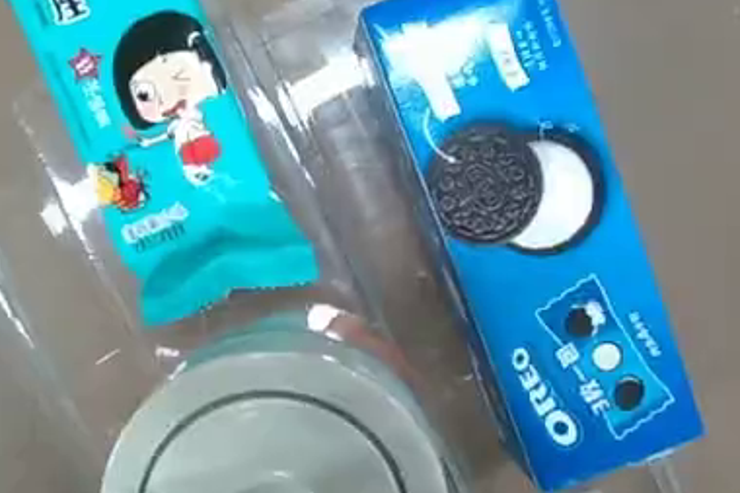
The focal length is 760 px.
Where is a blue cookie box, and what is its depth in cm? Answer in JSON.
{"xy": [499, 61], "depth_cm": 24.0}
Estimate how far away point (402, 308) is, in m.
0.337
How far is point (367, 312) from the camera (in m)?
0.337
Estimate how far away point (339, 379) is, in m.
0.161
